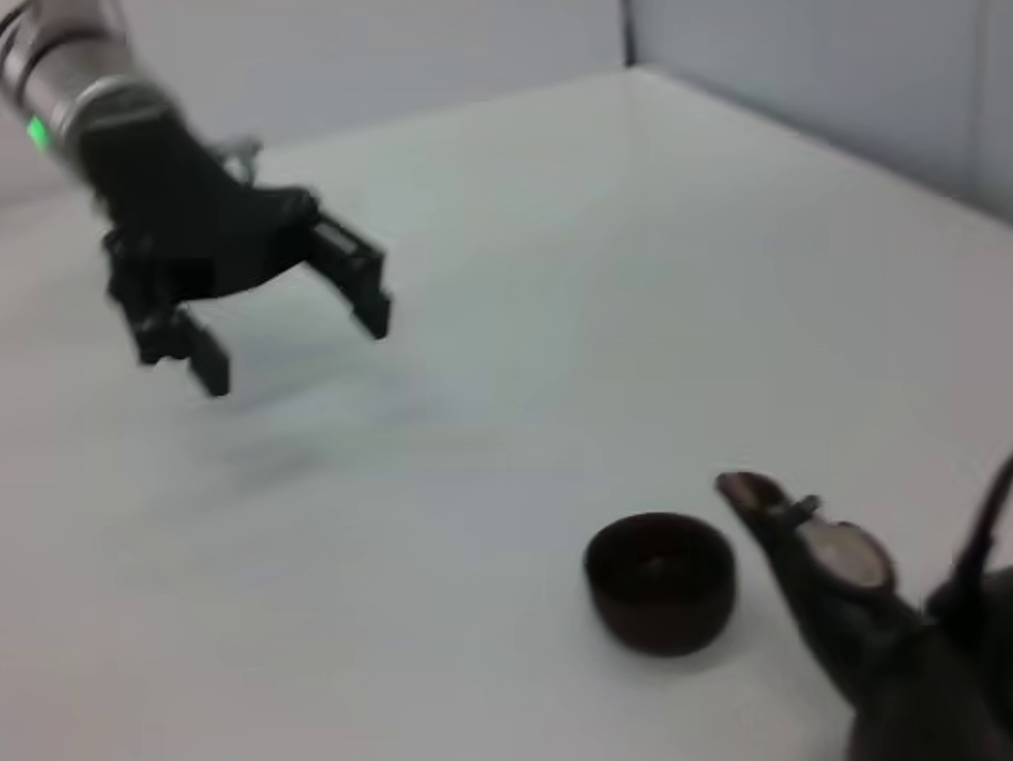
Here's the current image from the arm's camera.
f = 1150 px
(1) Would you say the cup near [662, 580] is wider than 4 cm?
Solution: Yes.
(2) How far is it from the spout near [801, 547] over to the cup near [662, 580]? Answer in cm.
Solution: 13.1 cm.
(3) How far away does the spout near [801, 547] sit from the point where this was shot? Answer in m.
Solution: 0.286 m.
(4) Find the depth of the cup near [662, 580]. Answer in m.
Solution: 0.413 m.
